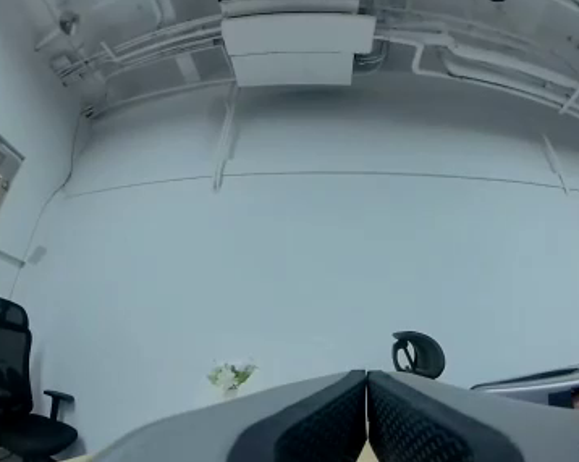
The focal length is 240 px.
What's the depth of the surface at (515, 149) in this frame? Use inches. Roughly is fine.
54 inches
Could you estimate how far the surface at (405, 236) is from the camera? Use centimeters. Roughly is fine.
126 centimeters
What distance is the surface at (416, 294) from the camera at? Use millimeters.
1107 millimeters
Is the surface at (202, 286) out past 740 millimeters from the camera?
yes
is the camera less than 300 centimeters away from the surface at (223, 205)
yes
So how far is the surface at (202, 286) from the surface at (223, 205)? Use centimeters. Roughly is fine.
51 centimeters
